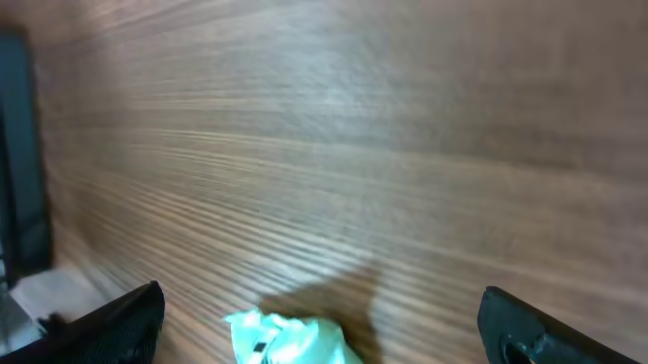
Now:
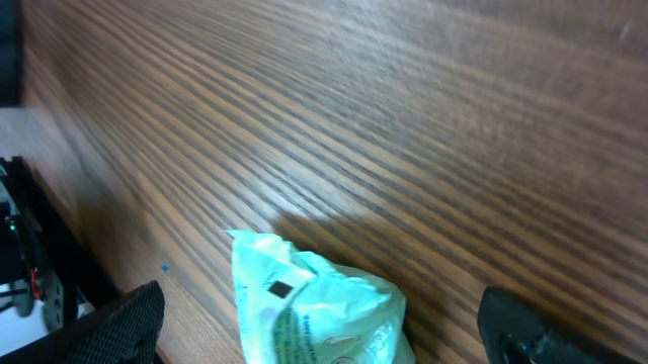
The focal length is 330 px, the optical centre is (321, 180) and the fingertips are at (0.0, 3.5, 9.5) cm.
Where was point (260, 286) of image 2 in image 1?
[250, 350]
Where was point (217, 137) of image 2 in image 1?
[205, 252]
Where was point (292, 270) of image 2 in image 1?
[267, 332]
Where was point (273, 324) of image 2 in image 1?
out of view
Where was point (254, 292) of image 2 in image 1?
[246, 356]
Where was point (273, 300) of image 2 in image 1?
[256, 356]
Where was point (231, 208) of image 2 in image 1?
[226, 302]
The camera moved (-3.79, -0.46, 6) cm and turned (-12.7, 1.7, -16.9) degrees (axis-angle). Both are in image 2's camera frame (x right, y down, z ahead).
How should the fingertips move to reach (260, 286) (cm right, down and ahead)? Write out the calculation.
In image 1: (250, 350)
Lens distortion: small
Without the rotation = (250, 350) rotated by (12.7, -1.7, 16.9) degrees = (212, 241)
Shift in x = 212 - 260 = -48 px
Pixels from centre = 212 - 321 = -109 px
Depth = (focal length · move right - pixels from centre · move ahead) / shift = (330 · (-3.79) - (-109) · 6) / (-48) = (-1250.7 - (-654)) / (-48) = -596.7 / (-48) = 12.4 cm
Right of the camera = (x - centre x) · depth / focal length = (260 - 321) · 12.4 / 330 = -2.3 cm
Down from the camera = (y - centre y) · depth / focal length = (286 - 180) · 12.4 / 330 = 4.0 cm
From the fingertips = (right, down, depth) - fingertips = (-2.3, 4.0, 12.4) - (0.0, 3.5, 9.5) = (-2.3, 0.5, 2.9) cm
Would closing now pinch that exact spot? no
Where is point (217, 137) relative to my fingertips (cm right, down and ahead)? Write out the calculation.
In image 1: (205, 252)
Lens distortion: small
Without the rotation = (205, 252) rotated by (12.7, -1.7, 16.9) degrees = (190, 141)
Shift in x = 190 - 217 = -27 px
Pixels from centre = 190 - 321 = -131 px
Depth = (focal length · move right - pixels from centre · move ahead) / shift = (330 · (-3.79) - (-131) · 6) / (-27) = (-1250.7 - (-786)) / (-27) = -464.7 / (-27) = 17.2 cm
Right of the camera = (x - centre x) · depth / focal length = (217 - 321) · 17.2 / 330 = -5.4 cm
Down from the camera = (y - centre y) · depth / focal length = (137 - 180) · 17.2 / 330 = -2.2 cm
From the fingertips = (right, down, depth) - fingertips = (-5.4, -2.2, 17.2) - (0.0, 3.5, 9.5) = (-5.4, -5.7, 7.7) cm
Would closing now pinch that exact spot? no
